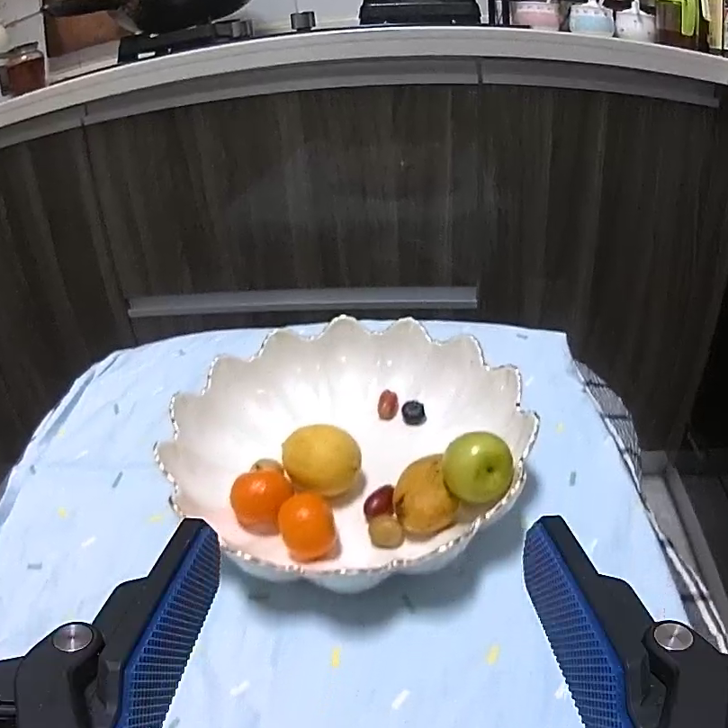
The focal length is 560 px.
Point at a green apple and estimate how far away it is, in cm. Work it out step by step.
Location: (478, 466)
Edges: (442, 473), (514, 467)
Apparent size = √((514 - 442)² + (473 - 467)²) = 72 px
True size ≈ 4.7 cm
Distance = focal length × true size / apparent size = 560 × 4.7 / 72 = 36.6 cm
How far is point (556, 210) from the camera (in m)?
0.733
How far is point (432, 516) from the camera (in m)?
0.359
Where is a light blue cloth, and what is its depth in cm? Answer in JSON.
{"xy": [364, 705], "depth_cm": 28.1}
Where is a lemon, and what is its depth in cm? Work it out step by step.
Location: (320, 459)
Edges: (282, 461), (361, 461)
Apparent size = 361 - 282 = 79 px
True size ≈ 5.7 cm
Distance = focal length × true size / apparent size = 560 × 5.7 / 79 = 40.4 cm
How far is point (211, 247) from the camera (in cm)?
80.8
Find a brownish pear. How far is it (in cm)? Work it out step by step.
Location: (424, 495)
Edges: (395, 508), (448, 490)
Apparent size = √((448 - 395)² + (508 - 490)²) = 56 px
True size ≈ 3.7 cm
Distance = focal length × true size / apparent size = 560 × 3.7 / 56 = 37.0 cm
